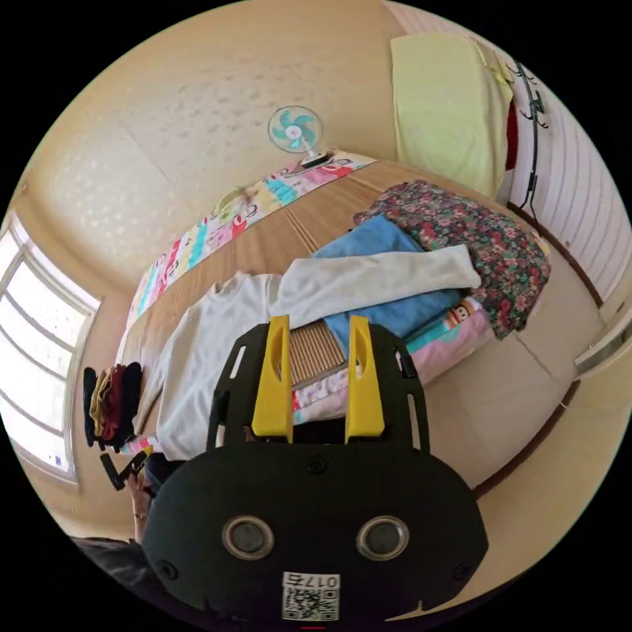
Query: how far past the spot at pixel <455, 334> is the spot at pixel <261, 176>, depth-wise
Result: 1.04 m.
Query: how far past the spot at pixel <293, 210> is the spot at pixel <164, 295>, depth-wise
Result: 0.15 m.
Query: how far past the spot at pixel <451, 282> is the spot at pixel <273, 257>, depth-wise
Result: 0.40 m.
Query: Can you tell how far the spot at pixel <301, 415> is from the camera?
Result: 0.42 m.
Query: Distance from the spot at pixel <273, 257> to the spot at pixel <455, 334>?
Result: 0.71 m.
